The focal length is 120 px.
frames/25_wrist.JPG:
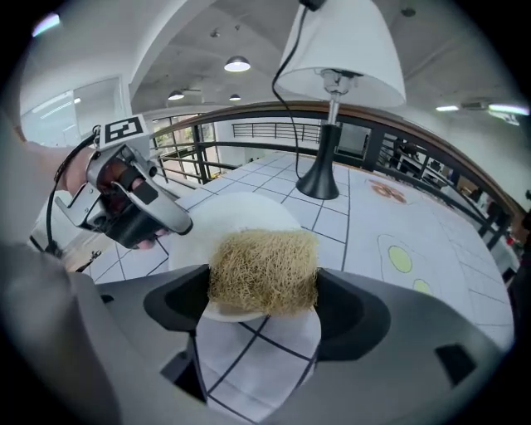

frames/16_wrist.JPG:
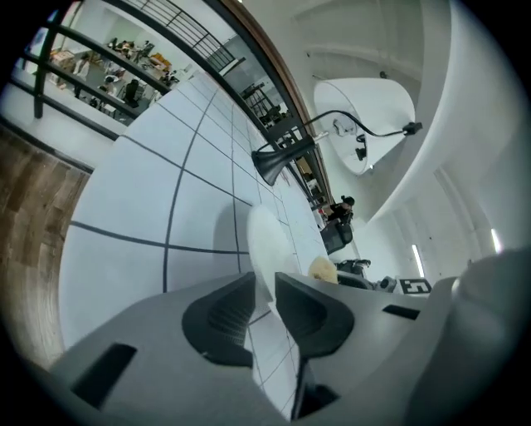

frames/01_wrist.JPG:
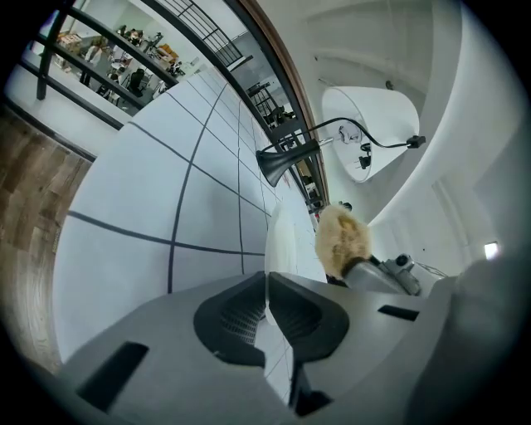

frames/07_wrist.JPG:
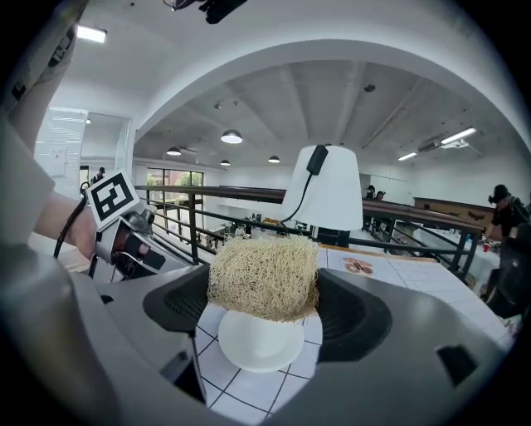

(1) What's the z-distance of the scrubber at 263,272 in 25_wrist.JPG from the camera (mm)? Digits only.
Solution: 71
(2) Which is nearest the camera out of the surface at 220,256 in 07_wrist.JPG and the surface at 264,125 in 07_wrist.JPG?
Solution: surface at 220,256 in 07_wrist.JPG
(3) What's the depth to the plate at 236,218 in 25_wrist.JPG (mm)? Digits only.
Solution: 159
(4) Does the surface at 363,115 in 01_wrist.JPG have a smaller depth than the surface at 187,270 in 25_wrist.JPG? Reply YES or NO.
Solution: NO
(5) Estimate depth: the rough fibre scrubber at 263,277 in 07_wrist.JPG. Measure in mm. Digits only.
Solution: 75
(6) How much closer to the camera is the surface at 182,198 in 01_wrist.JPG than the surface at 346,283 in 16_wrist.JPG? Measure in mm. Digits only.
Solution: 117
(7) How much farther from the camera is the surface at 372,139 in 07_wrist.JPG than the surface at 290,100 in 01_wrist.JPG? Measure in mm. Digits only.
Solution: 3052
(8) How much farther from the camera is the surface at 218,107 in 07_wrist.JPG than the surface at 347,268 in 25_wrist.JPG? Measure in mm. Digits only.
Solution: 2243
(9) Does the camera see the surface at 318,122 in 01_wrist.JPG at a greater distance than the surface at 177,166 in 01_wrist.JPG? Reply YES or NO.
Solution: YES
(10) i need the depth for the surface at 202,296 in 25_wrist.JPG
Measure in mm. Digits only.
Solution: 66
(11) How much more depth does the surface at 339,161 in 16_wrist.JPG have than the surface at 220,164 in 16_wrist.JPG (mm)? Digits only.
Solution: 4535
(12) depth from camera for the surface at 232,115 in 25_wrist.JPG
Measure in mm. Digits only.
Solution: 673
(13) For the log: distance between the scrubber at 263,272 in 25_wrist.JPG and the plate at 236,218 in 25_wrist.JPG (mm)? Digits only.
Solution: 98
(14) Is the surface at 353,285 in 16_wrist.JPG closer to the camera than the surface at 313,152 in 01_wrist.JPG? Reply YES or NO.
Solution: YES
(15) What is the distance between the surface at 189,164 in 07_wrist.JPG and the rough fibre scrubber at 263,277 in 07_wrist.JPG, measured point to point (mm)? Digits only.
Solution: 6629
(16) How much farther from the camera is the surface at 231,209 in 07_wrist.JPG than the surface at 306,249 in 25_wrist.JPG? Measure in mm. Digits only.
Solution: 6814
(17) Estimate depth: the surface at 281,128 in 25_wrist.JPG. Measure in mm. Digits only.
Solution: 5326
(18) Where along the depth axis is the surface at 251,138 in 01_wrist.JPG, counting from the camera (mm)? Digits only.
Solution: 277
